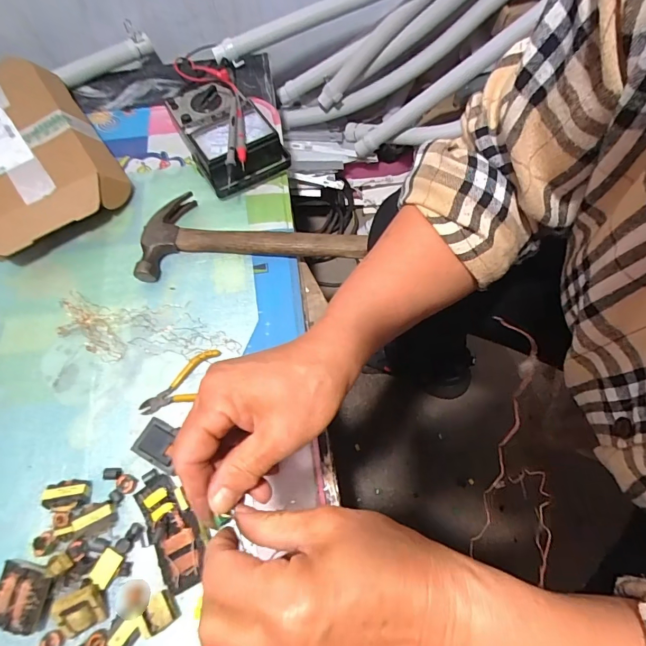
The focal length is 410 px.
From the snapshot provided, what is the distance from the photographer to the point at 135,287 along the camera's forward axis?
0.532 meters

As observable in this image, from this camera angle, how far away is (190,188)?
1.928ft

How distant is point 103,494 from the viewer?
0.429m

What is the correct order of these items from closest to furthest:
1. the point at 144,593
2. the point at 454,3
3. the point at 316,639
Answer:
the point at 316,639 < the point at 144,593 < the point at 454,3

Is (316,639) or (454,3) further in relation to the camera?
(454,3)

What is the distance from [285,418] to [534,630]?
151 mm

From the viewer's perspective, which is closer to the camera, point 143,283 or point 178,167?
point 143,283

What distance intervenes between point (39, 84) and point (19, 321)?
1.145 feet

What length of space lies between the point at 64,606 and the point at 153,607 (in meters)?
0.078

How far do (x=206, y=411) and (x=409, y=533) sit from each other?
125 mm

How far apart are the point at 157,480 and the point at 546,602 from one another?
0.364 meters

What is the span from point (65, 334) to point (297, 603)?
1.490 feet

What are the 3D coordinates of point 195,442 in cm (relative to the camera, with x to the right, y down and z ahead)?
(-7.0, 6.6, 22.8)

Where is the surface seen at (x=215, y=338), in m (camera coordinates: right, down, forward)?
(-0.129, 0.019, 0.496)

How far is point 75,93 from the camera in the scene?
0.682 metres

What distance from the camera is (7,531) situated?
427 mm

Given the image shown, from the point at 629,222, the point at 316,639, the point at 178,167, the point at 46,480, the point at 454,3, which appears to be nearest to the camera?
the point at 316,639

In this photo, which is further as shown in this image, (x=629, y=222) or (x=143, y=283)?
(x=143, y=283)

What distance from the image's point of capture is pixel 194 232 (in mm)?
537

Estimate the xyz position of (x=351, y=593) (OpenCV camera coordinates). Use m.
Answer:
(0.012, 0.118, 0.180)

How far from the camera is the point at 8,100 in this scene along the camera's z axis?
58.9 centimetres

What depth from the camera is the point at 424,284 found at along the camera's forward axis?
0.912ft

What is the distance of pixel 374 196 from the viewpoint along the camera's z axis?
0.914 metres
